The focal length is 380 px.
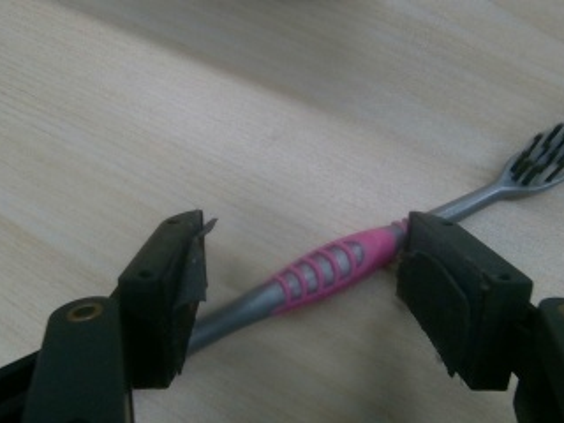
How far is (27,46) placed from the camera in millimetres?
139

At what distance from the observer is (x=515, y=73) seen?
0.409ft

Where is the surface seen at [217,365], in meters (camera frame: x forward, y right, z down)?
(0.116, -0.020, 0.047)

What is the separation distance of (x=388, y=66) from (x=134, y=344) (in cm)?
11.3

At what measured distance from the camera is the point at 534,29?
4.99 inches

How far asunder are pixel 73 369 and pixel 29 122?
4.59 inches

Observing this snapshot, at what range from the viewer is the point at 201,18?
0.447 ft

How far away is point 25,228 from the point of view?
0.127 m

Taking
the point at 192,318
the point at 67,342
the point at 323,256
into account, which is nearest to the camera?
the point at 67,342

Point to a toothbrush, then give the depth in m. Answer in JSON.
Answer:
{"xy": [337, 263], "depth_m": 0.110}

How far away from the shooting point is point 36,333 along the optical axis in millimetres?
121

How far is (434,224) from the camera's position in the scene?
86 millimetres

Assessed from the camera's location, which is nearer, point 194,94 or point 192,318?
point 192,318

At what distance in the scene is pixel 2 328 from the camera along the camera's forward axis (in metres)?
0.122

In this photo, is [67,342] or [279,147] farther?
[279,147]

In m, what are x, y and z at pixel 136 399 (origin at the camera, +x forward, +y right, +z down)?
(0.112, -0.043, 0.056)

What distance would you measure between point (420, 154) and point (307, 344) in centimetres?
6.9

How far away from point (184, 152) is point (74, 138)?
4.0 centimetres
